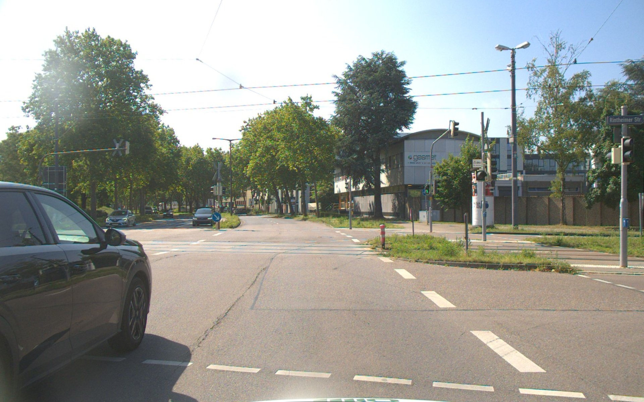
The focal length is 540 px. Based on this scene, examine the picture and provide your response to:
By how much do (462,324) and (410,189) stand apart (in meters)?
55.1

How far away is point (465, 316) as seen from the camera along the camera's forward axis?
7.51m

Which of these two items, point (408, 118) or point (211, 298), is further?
point (408, 118)

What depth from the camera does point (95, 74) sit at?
57.4m

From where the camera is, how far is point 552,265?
12.3 m

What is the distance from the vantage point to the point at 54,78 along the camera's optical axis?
4911 centimetres

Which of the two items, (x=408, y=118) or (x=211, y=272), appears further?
(x=408, y=118)

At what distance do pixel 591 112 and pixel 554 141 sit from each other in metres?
3.12

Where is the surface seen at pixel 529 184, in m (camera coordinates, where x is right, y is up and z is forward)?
(24.41, 1.52, 65.49)

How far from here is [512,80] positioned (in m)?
32.6

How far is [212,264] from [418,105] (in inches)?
1981

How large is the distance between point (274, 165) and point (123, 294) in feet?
244

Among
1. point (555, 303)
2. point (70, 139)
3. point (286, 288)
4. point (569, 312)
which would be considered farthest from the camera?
point (70, 139)

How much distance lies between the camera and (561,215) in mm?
40995

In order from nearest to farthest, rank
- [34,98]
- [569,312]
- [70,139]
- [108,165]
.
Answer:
[569,312], [70,139], [34,98], [108,165]

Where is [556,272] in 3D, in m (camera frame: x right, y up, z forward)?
(5.10, -1.58, 12.03)

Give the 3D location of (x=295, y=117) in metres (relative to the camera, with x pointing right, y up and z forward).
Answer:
(-3.30, 7.96, 56.13)

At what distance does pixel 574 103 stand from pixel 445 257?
32.7 metres

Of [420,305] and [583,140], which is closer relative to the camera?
[420,305]

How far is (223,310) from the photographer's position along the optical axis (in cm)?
780

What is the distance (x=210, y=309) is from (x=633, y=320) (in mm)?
5856

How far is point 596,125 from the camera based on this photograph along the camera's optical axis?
38.7 metres

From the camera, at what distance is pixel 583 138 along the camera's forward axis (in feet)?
130
